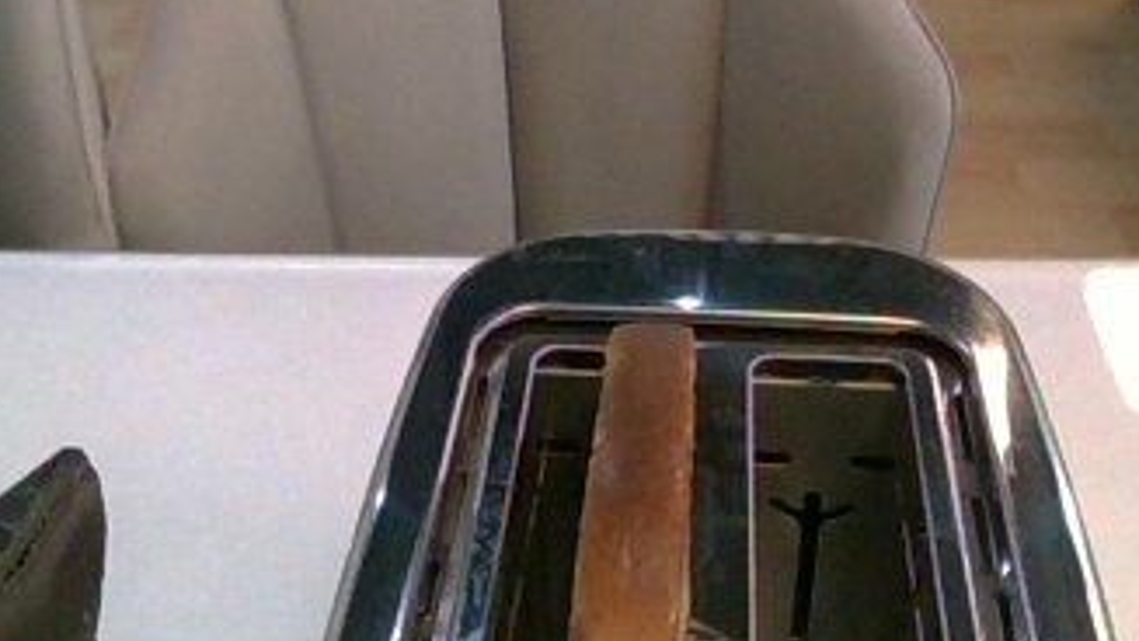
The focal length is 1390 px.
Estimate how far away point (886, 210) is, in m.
0.85
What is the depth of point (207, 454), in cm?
60.7
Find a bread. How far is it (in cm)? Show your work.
Position in the image: (618, 600)
Edge pixels: (572, 613), (683, 624)
Apparent size = sqrt((683 - 572)^2 + (624 - 613)^2) = 112 px
True size ≈ 1.9 cm
Distance from the camera = focal length * true size / apparent size = 1390 * 1.9 / 112 = 23.6 cm
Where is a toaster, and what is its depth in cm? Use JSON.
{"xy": [719, 357], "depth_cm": 34.2}
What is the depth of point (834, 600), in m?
0.39
